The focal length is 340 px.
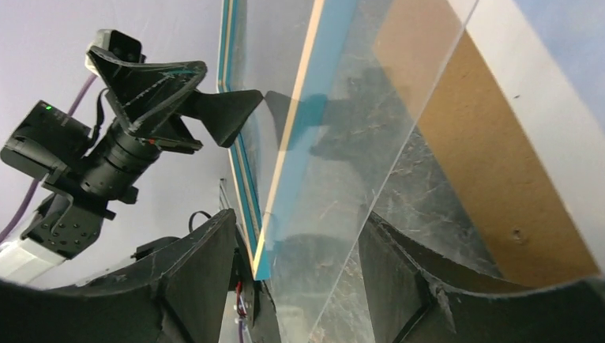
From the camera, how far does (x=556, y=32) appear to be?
0.306ft

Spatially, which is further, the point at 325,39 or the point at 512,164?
the point at 325,39

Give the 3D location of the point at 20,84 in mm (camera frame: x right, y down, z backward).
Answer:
(-519, -161, -622)

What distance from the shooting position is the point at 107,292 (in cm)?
5.8

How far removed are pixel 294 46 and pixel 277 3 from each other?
0.247 ft

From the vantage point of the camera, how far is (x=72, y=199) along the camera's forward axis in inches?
14.10

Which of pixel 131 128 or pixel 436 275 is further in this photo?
pixel 131 128

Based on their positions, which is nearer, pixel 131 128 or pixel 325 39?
pixel 325 39

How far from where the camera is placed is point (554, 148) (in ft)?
0.310

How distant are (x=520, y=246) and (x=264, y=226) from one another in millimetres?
274

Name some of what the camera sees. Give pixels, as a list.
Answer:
- clear sheet (362, 145)

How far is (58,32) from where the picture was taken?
24.35 inches

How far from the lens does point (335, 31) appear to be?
8.30 inches

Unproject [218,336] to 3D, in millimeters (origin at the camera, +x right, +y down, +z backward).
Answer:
(-29, 57, -116)

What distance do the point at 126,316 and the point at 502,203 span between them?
0.358ft

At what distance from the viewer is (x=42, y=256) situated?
37.9 centimetres

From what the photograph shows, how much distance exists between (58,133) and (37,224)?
10.6cm

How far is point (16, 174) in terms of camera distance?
26.02 inches
